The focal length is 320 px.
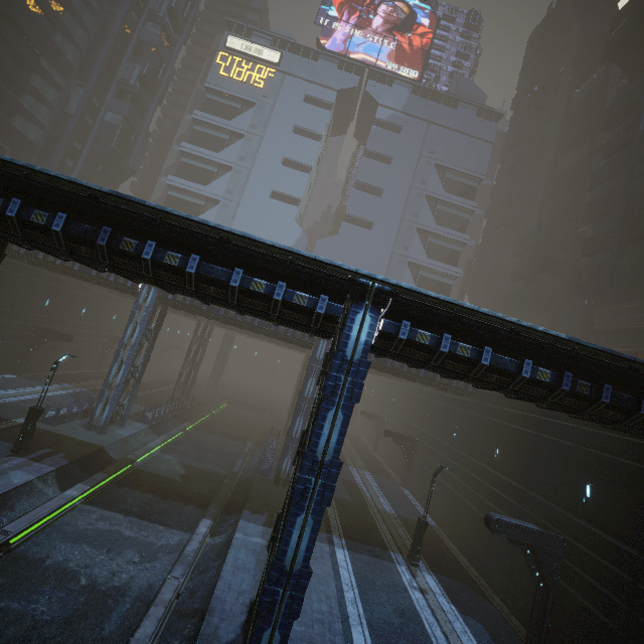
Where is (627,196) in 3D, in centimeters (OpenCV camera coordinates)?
(2951, -1210, 3111)

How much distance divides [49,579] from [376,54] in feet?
243

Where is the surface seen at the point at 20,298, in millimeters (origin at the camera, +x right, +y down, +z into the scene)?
(-26937, -2114, 28781)

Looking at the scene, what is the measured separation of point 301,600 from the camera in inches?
346

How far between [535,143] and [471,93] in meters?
15.4

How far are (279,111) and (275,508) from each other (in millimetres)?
57830

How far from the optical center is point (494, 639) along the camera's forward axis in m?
14.1

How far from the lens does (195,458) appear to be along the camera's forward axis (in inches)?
1046

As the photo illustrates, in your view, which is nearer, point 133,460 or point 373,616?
point 373,616

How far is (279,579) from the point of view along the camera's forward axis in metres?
8.81

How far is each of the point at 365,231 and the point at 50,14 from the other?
155 ft

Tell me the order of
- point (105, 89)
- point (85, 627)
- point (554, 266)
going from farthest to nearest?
point (105, 89) → point (554, 266) → point (85, 627)

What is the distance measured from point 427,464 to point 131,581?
79.5 feet

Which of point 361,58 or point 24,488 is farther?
point 361,58

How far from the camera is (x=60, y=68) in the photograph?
4147 cm

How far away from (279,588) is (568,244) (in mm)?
48802

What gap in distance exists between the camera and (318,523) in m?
9.07

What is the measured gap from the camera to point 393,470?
121ft

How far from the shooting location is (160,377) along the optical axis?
167ft

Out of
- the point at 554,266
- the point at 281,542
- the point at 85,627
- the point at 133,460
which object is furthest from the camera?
the point at 554,266

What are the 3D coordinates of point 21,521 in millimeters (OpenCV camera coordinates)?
(-12185, 8103, 13062)

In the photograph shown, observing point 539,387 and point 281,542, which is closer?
point 281,542

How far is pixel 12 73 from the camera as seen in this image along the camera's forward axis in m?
36.2
